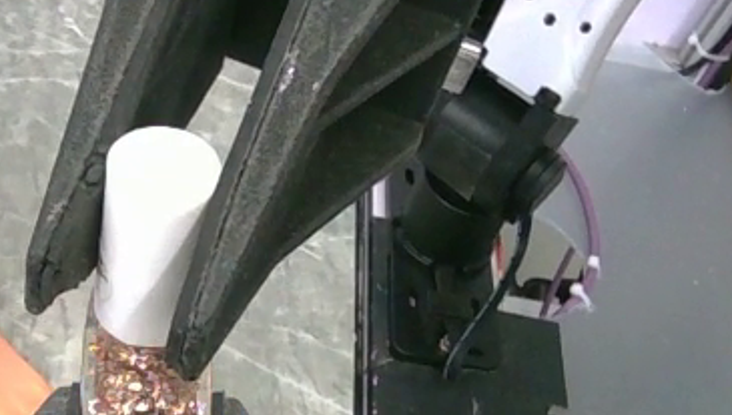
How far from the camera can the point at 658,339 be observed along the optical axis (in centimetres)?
61.9

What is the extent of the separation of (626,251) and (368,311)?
0.684ft

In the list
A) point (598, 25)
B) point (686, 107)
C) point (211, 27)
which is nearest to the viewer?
point (211, 27)

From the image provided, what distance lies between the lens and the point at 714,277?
674mm

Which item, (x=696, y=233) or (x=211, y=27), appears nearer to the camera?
(x=211, y=27)

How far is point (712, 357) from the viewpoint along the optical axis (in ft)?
2.037

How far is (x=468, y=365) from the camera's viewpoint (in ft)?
1.823

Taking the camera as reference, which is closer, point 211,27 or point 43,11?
point 211,27

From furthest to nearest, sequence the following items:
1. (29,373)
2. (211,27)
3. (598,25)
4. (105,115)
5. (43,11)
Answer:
1. (43,11)
2. (598,25)
3. (29,373)
4. (211,27)
5. (105,115)

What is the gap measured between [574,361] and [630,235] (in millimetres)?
137

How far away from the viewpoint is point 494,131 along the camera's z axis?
50.4cm

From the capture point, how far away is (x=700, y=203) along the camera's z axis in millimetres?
726

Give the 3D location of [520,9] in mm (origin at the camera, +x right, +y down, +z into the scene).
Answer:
(77, -103, 499)

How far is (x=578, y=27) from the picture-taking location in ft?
1.600

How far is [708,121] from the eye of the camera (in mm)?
803

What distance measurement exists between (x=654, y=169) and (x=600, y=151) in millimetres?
43

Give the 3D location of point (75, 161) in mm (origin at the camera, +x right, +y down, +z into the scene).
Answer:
(-39, -6, 112)

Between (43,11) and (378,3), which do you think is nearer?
(378,3)

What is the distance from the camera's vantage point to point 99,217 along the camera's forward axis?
0.114 m

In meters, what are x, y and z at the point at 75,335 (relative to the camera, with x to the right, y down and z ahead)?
(-0.175, 0.076, 0.497)

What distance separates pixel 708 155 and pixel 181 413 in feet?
2.343

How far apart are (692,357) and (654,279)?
2.53 inches

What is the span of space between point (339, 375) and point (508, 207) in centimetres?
13.9
